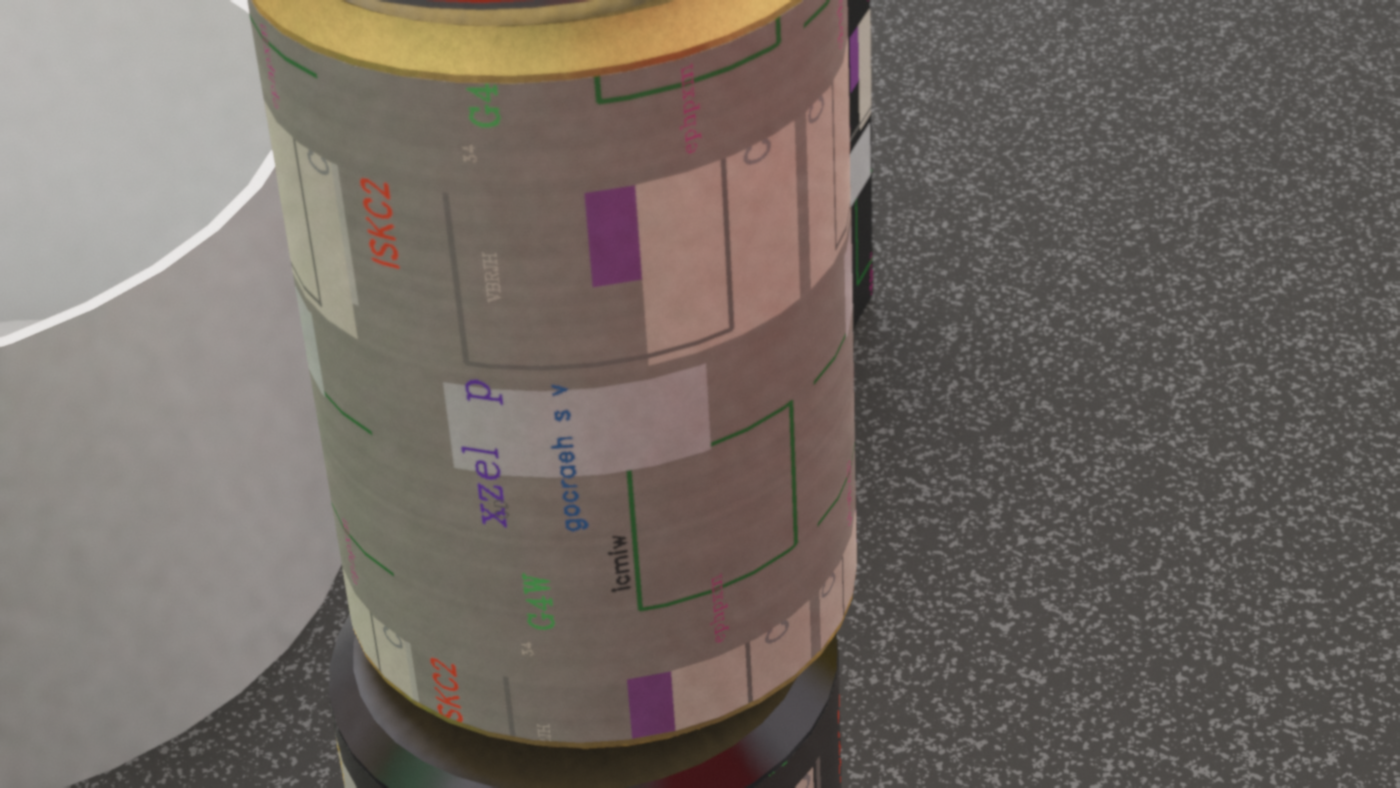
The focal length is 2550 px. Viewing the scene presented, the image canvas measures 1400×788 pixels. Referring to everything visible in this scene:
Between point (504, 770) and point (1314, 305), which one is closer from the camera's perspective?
point (504, 770)

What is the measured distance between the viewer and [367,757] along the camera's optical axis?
35.3 cm

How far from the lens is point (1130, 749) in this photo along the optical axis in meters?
0.55

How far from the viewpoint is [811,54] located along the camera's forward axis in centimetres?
30.2

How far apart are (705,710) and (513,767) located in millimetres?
27

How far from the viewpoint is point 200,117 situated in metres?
0.64

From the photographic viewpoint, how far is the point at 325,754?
56.0 cm

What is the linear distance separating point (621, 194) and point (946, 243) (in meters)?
0.43

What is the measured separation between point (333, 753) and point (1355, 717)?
223 mm

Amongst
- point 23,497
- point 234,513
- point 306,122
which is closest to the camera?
point 306,122

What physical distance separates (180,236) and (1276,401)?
28.8 cm

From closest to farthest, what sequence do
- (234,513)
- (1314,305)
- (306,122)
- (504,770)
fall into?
(306,122)
(504,770)
(234,513)
(1314,305)

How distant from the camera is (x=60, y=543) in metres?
0.52

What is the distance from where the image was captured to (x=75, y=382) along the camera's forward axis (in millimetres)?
505

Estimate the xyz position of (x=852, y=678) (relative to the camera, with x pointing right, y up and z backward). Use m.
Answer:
(0.034, -0.064, -0.572)

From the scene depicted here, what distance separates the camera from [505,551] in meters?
0.32

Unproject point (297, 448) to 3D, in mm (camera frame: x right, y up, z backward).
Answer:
(-91, -12, -574)

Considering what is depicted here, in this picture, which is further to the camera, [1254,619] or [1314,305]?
[1314,305]

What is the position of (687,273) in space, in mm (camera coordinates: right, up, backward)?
(-1, 14, -303)

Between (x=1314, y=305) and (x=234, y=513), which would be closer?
(x=234, y=513)

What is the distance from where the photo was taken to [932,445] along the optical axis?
641 mm

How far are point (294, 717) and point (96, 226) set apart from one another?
0.18 metres

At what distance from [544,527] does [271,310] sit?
0.24 meters
